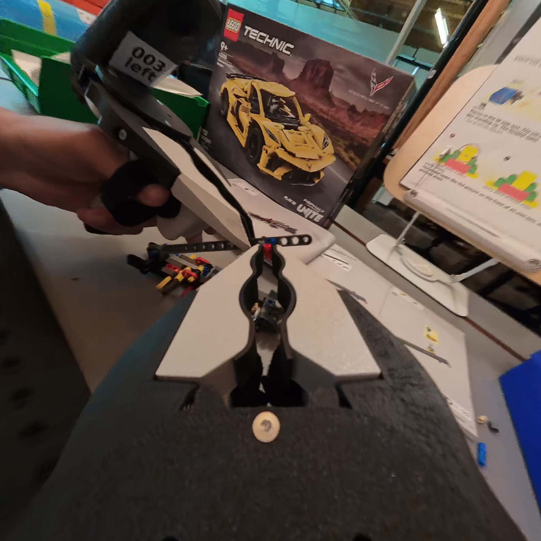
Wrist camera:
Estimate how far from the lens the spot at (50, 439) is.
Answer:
Somewhere near 4.6 inches.
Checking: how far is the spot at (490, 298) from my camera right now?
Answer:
Roughly 81.3 inches from the viewpoint.
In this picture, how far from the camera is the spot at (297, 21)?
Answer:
Close to 148.0 inches.
